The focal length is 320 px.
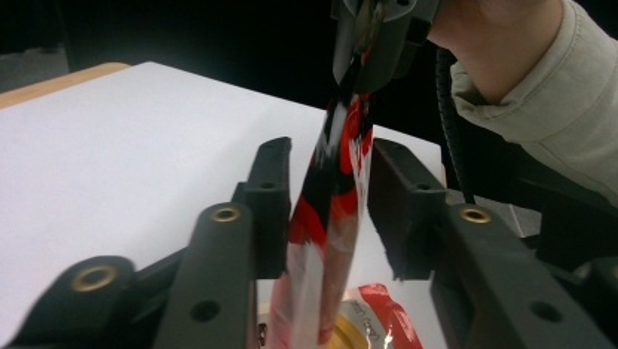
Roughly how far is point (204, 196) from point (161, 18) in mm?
1041

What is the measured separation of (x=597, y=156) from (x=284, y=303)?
0.917 ft

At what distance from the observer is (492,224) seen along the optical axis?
7.4 centimetres

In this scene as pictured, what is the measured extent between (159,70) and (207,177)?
302 millimetres

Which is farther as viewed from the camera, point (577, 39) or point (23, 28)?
point (23, 28)

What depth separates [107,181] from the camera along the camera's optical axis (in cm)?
29.9

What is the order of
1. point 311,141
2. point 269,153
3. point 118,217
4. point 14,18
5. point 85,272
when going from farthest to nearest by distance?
point 14,18 > point 311,141 > point 118,217 > point 269,153 > point 85,272

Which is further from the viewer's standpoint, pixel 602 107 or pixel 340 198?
pixel 602 107

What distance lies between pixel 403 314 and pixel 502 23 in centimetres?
19.6

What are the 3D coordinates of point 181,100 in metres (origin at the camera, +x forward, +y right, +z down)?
(0.458, -0.181, -0.106)

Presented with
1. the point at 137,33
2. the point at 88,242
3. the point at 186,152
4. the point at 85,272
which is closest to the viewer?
the point at 85,272

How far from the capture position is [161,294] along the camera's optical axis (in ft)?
0.22

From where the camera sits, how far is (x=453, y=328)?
0.228 ft

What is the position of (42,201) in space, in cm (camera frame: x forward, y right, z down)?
(26.6, -22.3, 2.2)

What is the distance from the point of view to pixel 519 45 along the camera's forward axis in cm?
20.6

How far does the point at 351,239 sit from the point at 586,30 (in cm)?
23.1

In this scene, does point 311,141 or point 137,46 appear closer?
point 311,141

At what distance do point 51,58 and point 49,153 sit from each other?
2297 mm

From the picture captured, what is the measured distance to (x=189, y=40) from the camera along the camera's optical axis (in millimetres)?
1050

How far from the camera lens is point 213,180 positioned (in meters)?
0.33

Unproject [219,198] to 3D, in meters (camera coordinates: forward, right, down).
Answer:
(0.308, -0.086, 0.023)

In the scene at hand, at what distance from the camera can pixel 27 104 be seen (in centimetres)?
38.1

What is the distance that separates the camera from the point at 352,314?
0.717 feet
